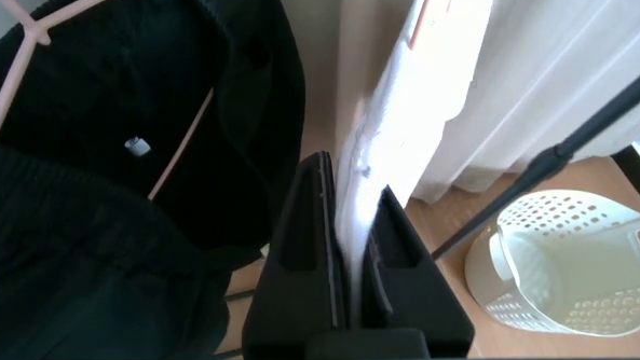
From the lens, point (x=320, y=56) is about 524 mm away.
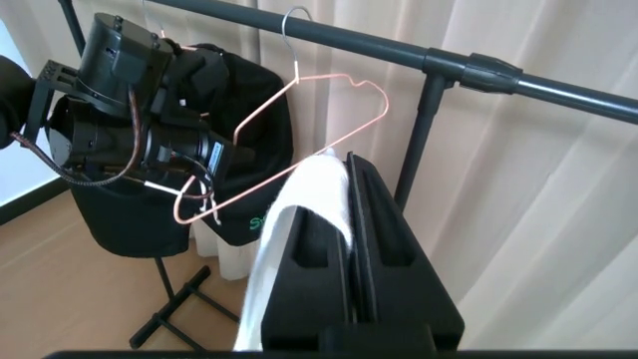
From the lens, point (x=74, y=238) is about 1680 mm away.
